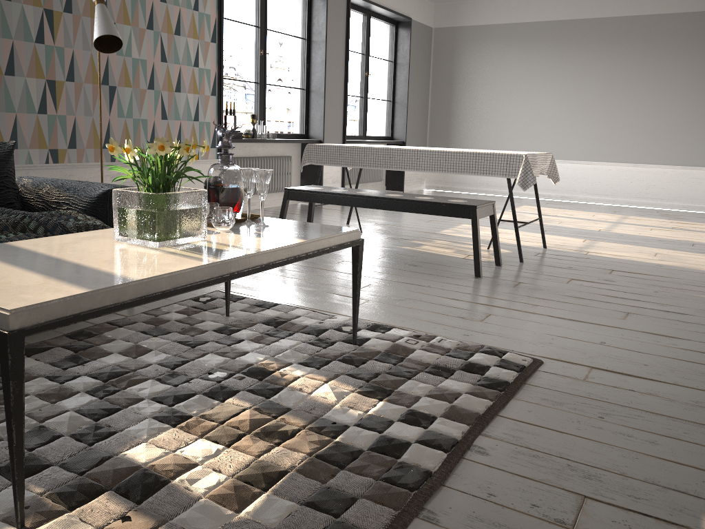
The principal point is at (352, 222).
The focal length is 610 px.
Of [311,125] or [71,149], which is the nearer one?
[71,149]

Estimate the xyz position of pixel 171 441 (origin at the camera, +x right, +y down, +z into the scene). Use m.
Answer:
(-0.51, 0.61, 1.70)

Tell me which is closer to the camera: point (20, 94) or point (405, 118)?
point (20, 94)

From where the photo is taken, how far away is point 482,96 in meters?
9.60

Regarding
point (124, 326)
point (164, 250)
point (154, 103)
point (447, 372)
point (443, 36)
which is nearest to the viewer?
point (164, 250)

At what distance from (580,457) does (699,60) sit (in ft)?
26.2

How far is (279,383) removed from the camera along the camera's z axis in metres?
2.11

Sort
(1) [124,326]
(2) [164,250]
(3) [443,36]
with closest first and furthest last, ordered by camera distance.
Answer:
1. (2) [164,250]
2. (1) [124,326]
3. (3) [443,36]

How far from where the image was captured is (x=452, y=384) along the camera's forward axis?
214 centimetres

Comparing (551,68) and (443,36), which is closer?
(551,68)

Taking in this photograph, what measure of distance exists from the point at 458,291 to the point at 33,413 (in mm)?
2330

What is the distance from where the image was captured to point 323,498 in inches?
57.2

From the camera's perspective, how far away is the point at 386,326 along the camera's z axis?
2767 mm

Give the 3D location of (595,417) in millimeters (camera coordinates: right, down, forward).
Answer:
(791, 633, 1986)

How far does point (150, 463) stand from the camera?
5.20ft

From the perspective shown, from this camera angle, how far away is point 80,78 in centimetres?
457

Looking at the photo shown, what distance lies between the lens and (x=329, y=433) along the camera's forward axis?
1.77 meters

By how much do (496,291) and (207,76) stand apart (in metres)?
3.53

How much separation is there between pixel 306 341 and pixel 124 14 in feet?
11.6

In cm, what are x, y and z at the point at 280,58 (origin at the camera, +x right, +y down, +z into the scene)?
(-658, -1499, 5571)

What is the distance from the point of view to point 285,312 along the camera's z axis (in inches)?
117

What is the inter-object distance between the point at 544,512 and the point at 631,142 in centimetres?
813

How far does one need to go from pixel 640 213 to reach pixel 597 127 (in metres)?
1.66
